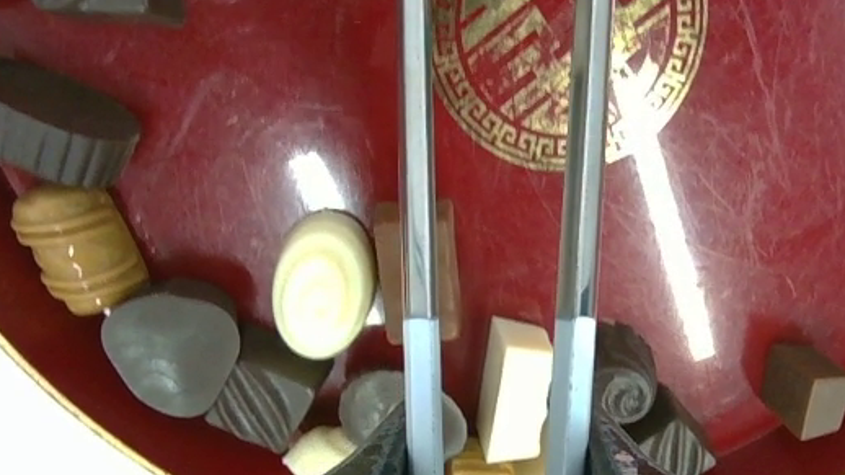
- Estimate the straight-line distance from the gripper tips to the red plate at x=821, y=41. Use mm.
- 125 millimetres.
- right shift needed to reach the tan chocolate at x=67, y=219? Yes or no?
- No.
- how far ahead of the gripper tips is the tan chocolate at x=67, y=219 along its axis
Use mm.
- 40 millimetres.
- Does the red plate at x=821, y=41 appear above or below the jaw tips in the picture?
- Above.
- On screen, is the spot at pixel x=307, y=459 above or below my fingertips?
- Below.
